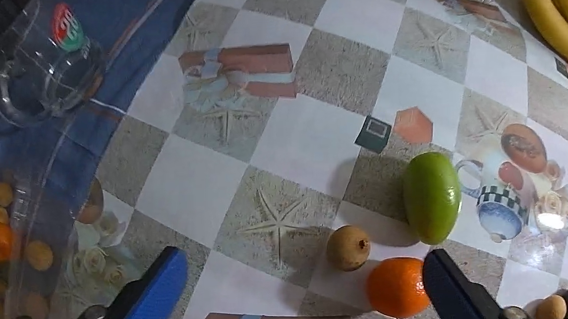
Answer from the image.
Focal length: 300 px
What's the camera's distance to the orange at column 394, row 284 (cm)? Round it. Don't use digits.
fourteen centimetres
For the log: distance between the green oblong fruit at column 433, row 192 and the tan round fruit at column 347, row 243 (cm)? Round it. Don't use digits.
six centimetres
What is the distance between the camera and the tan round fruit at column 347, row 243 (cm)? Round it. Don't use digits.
sixteen centimetres
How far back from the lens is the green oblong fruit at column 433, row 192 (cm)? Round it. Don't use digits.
sixteen centimetres
